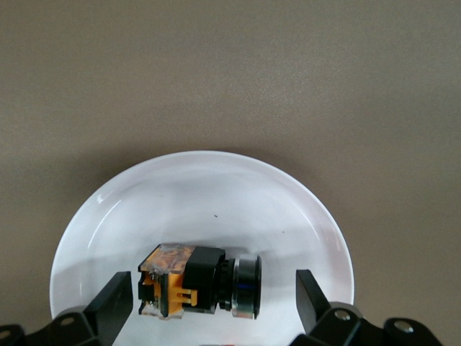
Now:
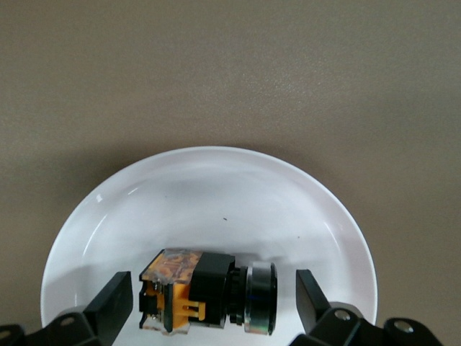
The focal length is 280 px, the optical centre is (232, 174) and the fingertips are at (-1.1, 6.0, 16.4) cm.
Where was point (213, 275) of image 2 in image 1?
[204, 266]
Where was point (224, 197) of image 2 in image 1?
[215, 196]
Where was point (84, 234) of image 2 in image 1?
[88, 231]
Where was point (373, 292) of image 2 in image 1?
[350, 281]
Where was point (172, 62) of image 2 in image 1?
[166, 74]
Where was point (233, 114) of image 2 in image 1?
[222, 120]
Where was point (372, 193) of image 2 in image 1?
[350, 192]
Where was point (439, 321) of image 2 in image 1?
[414, 307]
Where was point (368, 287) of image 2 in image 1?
[346, 277]
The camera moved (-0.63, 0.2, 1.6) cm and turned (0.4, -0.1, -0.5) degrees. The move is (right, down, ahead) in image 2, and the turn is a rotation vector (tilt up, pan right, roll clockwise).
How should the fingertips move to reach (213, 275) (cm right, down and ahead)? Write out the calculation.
In image 1: (204, 266)
Lens distortion: small
Corrected for the turn = (204, 266) rotated by (-0.4, 0.1, 0.5) degrees = (204, 268)
Disparity in x = 204 − 213 = -9 px, too small to triangulate
Depth by eye ≈ 13.8 cm
Right of the camera = (x − centre x) × depth / focal length = (213 − 232) × 13.8 / 280 = -0.9 cm
Down from the camera = (y − centre y) × depth / focal length = (275 − 174) × 13.8 / 280 = 5.0 cm
From the fingertips = (right, down, depth) − fingertips = (-0.9, 5.0, 13.8) − (-1.1, 6.0, 16.4) = (0.2, -1.0, -2.6) cm
Is that point where the fingertips would close? maybe
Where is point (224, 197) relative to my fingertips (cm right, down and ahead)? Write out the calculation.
In image 1: (215, 196)
Lens distortion: small, but the shift is too small to rely on once the turn is undone
Depth by eye ≈ 16.0 cm
Right of the camera = (x − centre x) × depth / focal length = (224 − 232) × 16.0 / 280 = -0.5 cm
Down from the camera = (y − centre y) × depth / focal length = (197 − 174) × 16.0 / 280 = 1.3 cm
From the fingertips = (right, down, depth) − fingertips = (-0.5, 1.3, 16.0) − (-1.1, 6.0, 16.4) = (0.6, -4.7, -0.4) cm
Is that point where the fingertips would close? no
